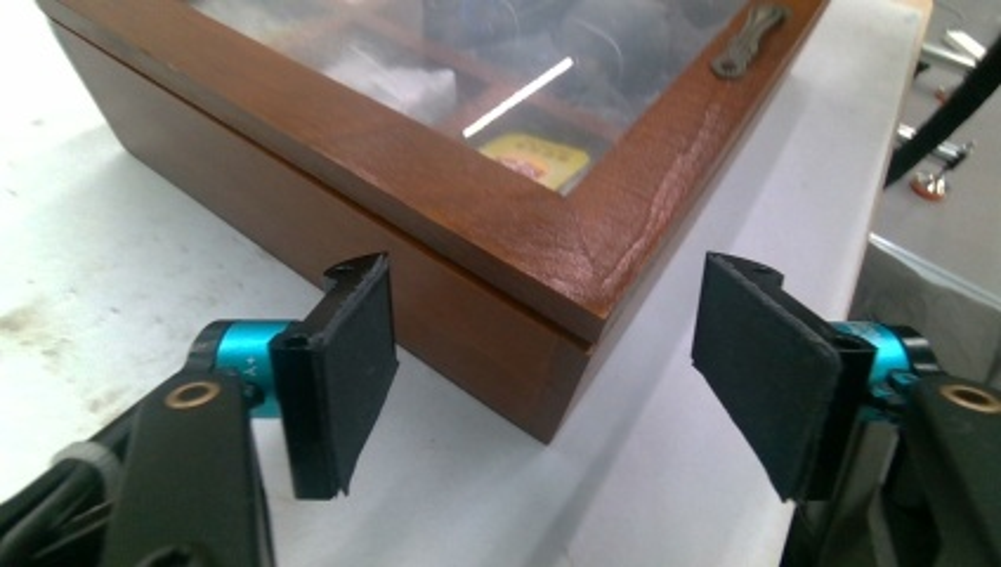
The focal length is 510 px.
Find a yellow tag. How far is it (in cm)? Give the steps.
Location: (544, 159)
Endpoints: (502, 137), (574, 173)
Size in pixels = sqrt((574 - 502)^2 + (173 - 137)^2) = 80 px
Physical size ≈ 2.2 cm
Depth = focal length * physical size / size in pixels = 510 * 2.2 / 80 = 14.0 cm
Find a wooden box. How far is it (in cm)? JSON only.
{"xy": [522, 183], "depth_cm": 11.0}
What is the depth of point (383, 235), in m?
0.12
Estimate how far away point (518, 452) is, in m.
0.14
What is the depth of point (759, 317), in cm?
8.5
